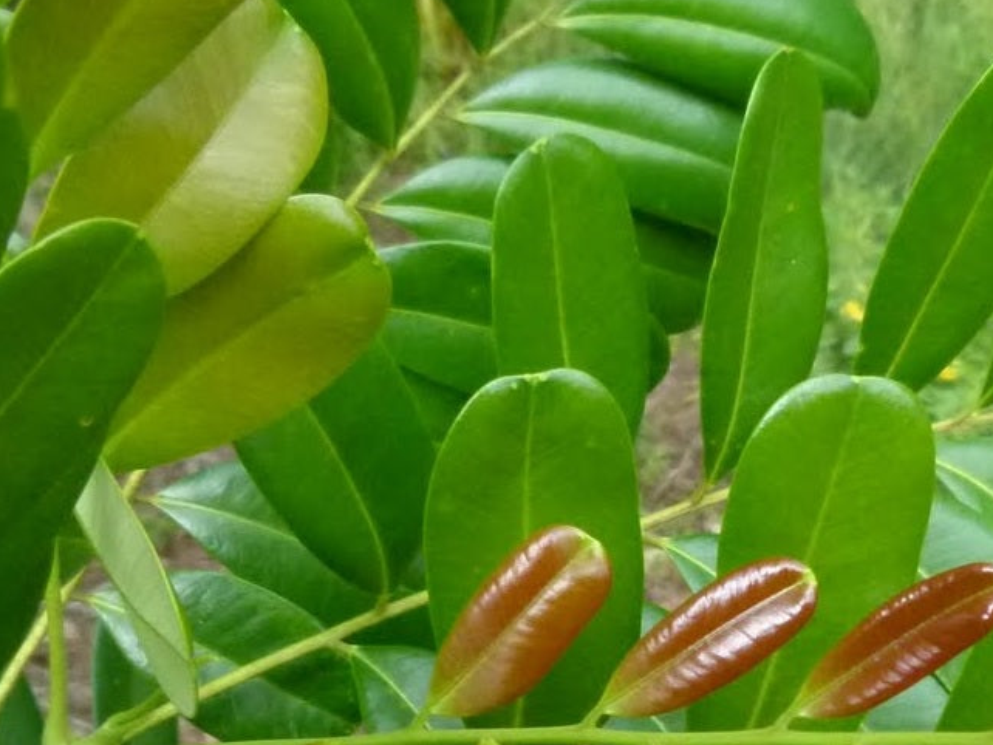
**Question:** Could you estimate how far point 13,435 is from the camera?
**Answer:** about 26.7 cm

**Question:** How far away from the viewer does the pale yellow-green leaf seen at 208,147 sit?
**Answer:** about 30.7 cm

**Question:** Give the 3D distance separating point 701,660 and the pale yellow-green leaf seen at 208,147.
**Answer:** about 8.7 cm

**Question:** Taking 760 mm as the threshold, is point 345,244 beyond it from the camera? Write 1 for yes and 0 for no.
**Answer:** 0

